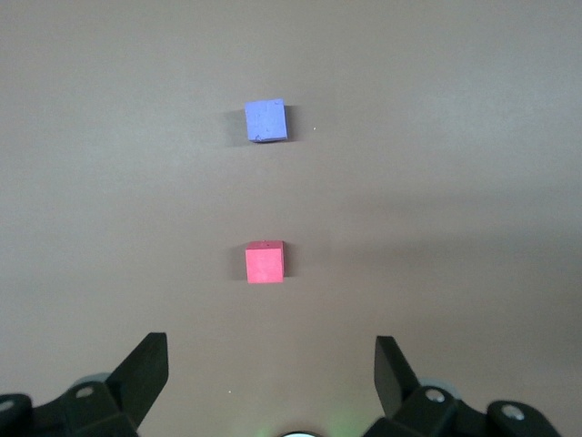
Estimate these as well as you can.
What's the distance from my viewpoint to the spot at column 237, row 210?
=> Roughly 0.637 m
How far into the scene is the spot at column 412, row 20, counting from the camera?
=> Roughly 0.581 m
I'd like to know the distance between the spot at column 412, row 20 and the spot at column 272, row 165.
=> Roughly 0.335 m
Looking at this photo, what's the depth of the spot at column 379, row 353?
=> Roughly 0.149 m
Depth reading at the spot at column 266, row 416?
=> Roughly 0.707 m
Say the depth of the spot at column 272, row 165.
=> Roughly 0.623 m
